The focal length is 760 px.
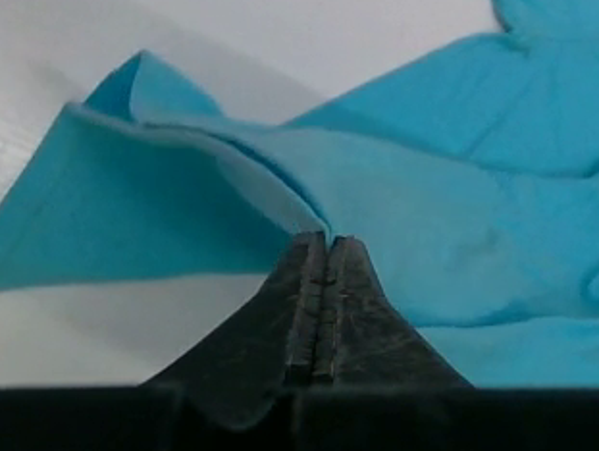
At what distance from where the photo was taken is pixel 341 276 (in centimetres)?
11.7

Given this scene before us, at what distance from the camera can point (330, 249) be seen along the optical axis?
5.27 inches

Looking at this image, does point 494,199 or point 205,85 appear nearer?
point 205,85

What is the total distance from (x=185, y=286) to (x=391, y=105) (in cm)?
17.8

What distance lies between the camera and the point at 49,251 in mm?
422

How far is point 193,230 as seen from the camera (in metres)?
0.447

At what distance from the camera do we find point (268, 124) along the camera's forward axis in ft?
1.537

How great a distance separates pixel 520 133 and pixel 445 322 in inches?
6.02

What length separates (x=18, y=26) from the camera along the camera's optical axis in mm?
422

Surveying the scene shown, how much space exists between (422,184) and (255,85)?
124mm

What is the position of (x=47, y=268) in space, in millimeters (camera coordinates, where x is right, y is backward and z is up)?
(-136, -422, -23)

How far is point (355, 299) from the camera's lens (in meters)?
0.106

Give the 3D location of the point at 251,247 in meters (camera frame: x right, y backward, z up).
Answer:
(-0.028, -0.455, -0.013)

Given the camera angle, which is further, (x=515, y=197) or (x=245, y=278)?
(x=515, y=197)

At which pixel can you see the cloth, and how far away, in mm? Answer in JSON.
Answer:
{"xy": [546, 174], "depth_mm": 531}

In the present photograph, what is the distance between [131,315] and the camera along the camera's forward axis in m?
0.436

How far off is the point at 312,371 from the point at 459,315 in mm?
405

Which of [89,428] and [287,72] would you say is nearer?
[89,428]
